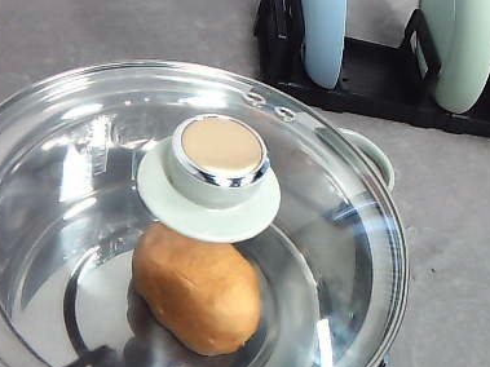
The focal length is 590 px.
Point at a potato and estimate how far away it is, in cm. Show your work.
Location: (198, 287)
Edge pixels: (142, 236), (252, 334)
Span in pixels = sqrt((252 - 142)^2 + (334 - 236)^2) = 147 px
Physical span ≈ 8.8 cm
Distance from the camera = focal length * physical span / span in pixels = 590 * 8.8 / 147 = 35.3 cm
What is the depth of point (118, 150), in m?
0.379
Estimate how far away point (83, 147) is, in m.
0.357
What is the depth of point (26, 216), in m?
0.328
